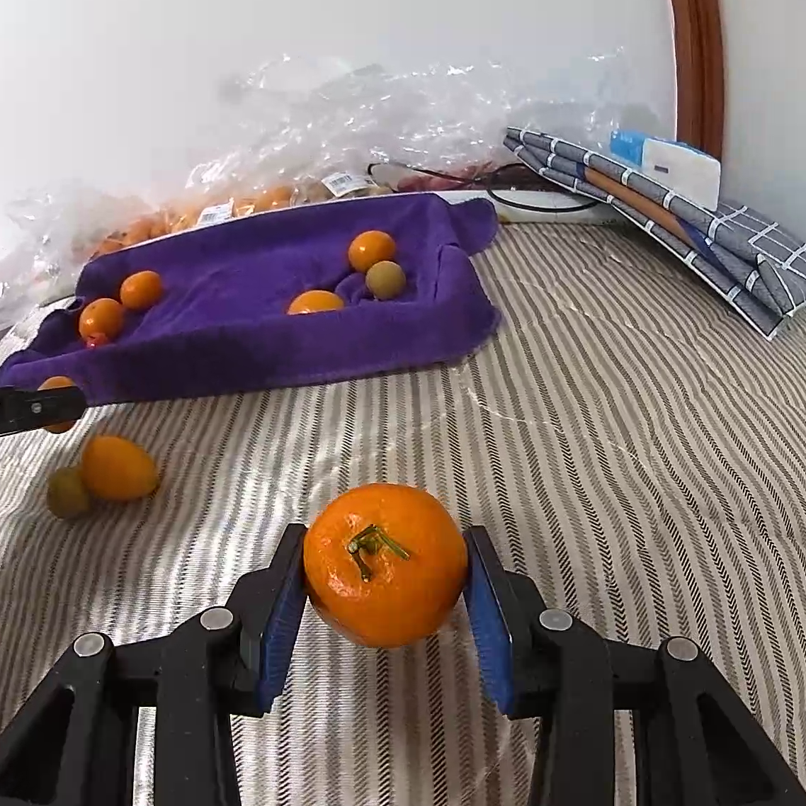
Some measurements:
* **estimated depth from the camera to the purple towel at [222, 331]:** 213 mm
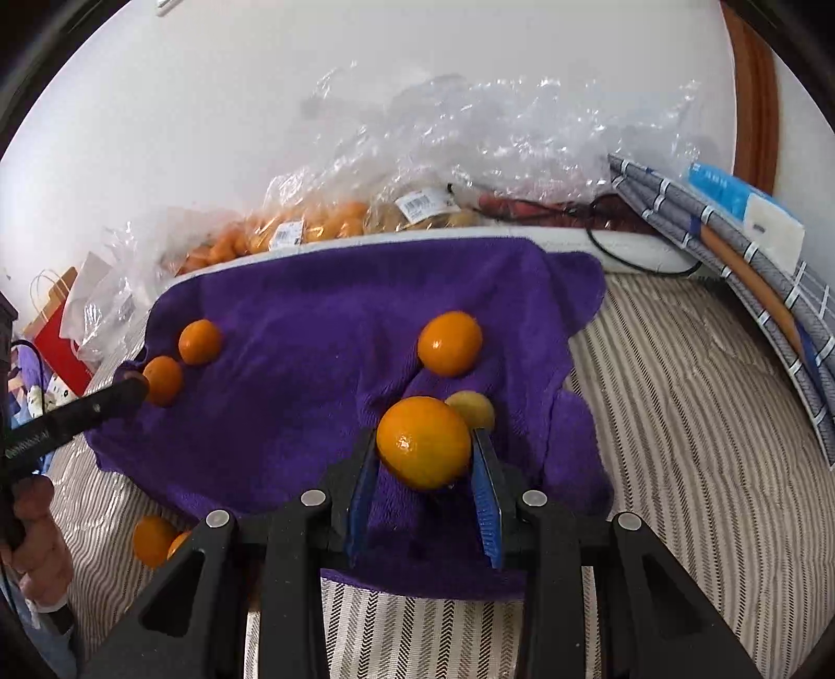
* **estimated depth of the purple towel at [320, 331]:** 221 mm
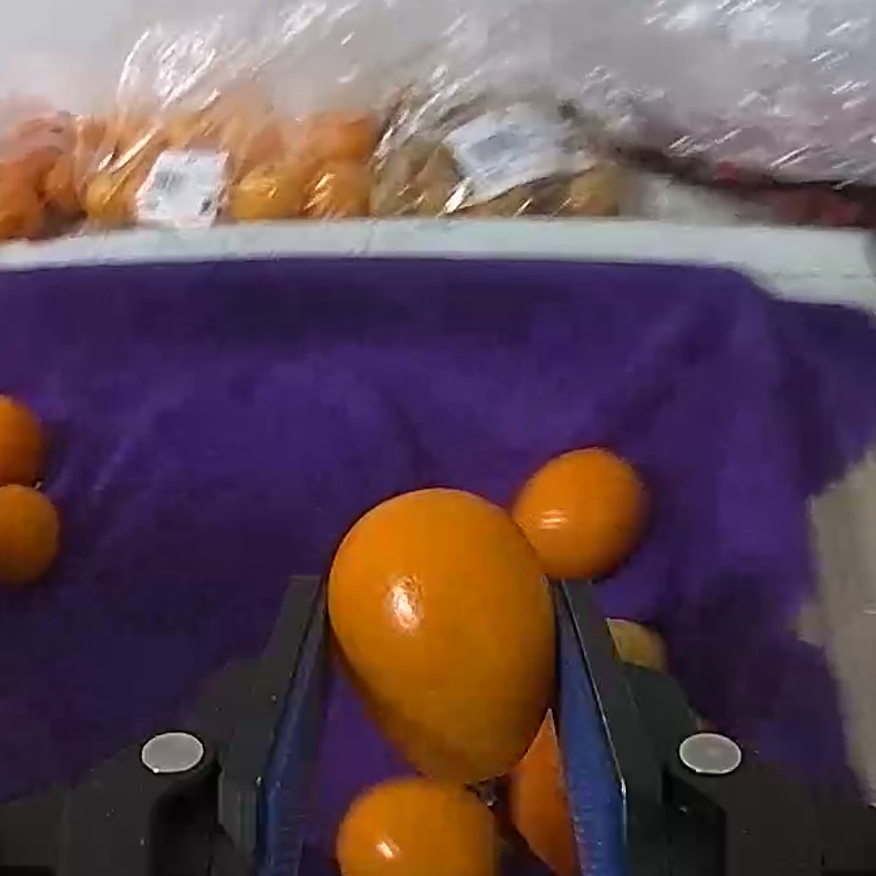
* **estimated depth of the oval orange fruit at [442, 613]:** 100 mm
